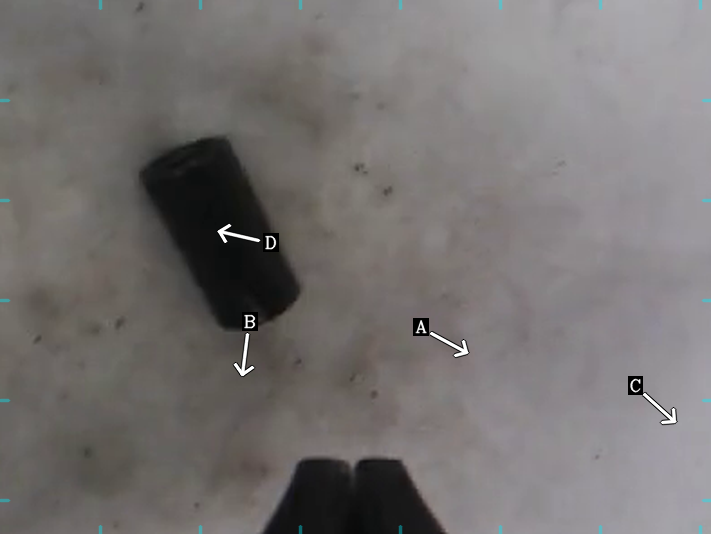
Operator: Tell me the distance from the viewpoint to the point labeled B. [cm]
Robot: 18.1 cm
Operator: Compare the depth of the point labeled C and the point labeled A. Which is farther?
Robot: the point labeled C
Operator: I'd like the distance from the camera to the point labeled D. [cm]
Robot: 15.7 cm
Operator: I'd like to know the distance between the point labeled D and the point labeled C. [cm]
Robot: 15.9 cm
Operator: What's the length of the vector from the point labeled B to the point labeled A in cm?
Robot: 5.8 cm
